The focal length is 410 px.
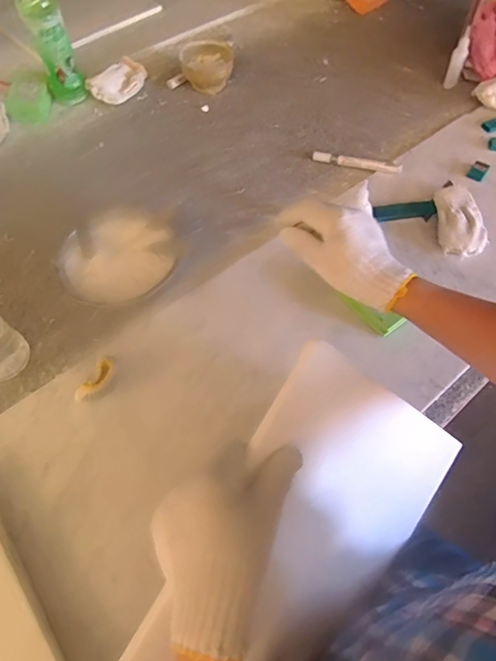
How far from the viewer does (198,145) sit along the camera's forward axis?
2.317 feet

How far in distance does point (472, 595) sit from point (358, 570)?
0.678 ft

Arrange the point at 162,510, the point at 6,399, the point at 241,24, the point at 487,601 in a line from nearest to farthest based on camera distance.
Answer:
the point at 487,601 → the point at 162,510 → the point at 6,399 → the point at 241,24

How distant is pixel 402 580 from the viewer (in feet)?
1.50

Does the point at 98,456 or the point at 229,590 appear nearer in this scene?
the point at 229,590

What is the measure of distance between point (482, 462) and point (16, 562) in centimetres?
126.8

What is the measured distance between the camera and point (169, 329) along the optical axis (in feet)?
1.68

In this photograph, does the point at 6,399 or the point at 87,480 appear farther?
the point at 6,399

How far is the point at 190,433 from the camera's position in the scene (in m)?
0.46

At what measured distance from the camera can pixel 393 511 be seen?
1.473ft

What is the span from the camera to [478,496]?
1231 mm

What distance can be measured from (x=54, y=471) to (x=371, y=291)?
0.38 meters

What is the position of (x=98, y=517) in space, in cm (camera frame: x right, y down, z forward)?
(-15.3, 19.1, 41.8)

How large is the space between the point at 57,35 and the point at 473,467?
1.46m

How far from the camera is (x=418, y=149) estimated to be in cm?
65.7

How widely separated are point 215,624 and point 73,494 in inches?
9.67

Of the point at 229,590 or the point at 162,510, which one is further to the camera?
the point at 162,510

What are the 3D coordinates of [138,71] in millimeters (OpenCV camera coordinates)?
(-205, -485, 764)

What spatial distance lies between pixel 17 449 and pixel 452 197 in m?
0.66

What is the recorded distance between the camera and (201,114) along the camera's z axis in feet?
2.44

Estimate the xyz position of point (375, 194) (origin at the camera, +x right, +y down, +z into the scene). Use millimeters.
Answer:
(204, -216, 650)

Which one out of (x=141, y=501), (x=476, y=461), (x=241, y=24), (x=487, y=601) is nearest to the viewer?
(x=487, y=601)

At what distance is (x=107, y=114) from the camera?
0.74m
